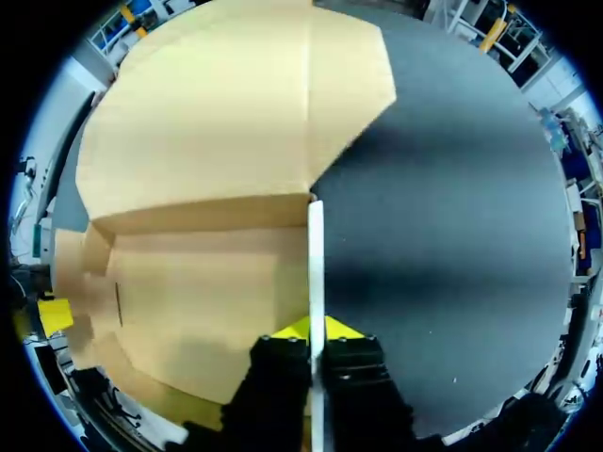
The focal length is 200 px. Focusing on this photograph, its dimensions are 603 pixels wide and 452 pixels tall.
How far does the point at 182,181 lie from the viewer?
7.0cm

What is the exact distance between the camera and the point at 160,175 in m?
0.070

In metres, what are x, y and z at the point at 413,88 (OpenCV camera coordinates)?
(0.093, -0.148, 0.129)

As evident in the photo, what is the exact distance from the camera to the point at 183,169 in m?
0.069

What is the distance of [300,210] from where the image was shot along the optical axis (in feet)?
0.293

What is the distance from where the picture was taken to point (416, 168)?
4.72 inches

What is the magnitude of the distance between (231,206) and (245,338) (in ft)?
0.257

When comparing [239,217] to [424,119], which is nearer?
[239,217]

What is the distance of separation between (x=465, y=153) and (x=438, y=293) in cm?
12.1

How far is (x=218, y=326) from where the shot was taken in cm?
10.5

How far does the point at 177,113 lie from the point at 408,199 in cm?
14.6

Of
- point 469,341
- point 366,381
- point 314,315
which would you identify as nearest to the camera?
point 366,381

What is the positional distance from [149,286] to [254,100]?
0.146 metres

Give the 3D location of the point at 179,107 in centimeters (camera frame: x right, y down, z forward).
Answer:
(-7.0, -6.9, 6.5)

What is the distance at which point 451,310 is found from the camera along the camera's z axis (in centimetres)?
11.0

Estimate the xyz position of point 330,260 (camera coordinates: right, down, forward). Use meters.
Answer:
(0.009, 0.011, 0.115)

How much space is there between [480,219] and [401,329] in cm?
10.6

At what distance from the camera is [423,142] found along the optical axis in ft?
0.400

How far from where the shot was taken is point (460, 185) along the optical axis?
11.8cm

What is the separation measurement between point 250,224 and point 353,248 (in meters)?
0.061

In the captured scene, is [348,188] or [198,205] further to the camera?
[348,188]

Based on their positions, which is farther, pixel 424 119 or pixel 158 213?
pixel 424 119

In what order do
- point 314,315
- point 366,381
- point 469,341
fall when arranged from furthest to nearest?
1. point 469,341
2. point 314,315
3. point 366,381
